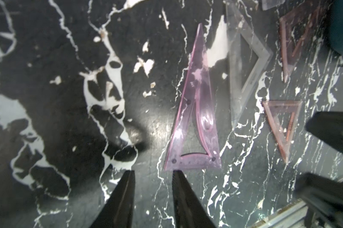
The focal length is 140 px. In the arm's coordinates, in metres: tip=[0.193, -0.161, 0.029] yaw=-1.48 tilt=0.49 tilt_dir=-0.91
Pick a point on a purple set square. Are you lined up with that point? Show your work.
Purple set square: pixel (196, 114)
Going straight down, the gripper lands at: (144, 160)
Offset right in the picture ≈ 0.049 m
Offset up in the picture ≈ 0.030 m
Picture right, in the arm's axes = (cos(yaw), sin(yaw)) = (cos(-1.48), sin(-1.48)) = (0.091, -0.996)
Picture up, in the arm's axes = (-sin(yaw), cos(yaw)) = (0.996, 0.091)
Move = offset right * picture right + offset up * picture up = 0.049 * (0.091, -0.996) + 0.030 * (0.996, 0.091) = (0.034, -0.046) m
Target = tip + move = (0.193, -0.161) + (0.034, -0.046) = (0.227, -0.207) m
Length of the move = sqrt(0.034^2 + (-0.046)^2) = 0.057 m
Lined up (within 0.02 m)? 0.057 >= 0.02, so no
